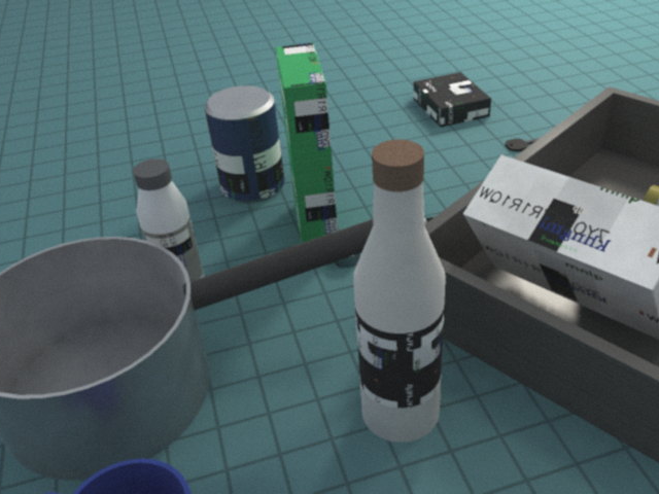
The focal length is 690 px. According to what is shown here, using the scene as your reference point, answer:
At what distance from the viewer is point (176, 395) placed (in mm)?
511

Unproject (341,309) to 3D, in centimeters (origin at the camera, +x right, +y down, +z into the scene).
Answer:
(1.1, 5.7, 62.8)

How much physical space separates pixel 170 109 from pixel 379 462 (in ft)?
2.101

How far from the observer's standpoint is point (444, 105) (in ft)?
2.849

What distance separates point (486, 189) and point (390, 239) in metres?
0.178

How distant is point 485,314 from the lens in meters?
0.535

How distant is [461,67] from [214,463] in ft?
2.366

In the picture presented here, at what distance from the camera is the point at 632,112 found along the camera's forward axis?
75.9 cm

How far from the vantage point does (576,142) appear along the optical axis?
74.2cm

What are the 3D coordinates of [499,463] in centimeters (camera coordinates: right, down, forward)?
(12.2, 15.6, 49.0)

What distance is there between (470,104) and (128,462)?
62.5cm

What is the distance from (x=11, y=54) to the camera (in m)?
1.171

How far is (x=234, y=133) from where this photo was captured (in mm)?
716

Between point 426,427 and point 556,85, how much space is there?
24.39 inches

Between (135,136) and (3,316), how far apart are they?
408 millimetres

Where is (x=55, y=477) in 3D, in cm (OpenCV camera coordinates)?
(-19.9, 16.7, 50.9)

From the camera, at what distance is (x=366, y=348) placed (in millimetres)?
466

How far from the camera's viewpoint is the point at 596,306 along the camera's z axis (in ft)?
1.830
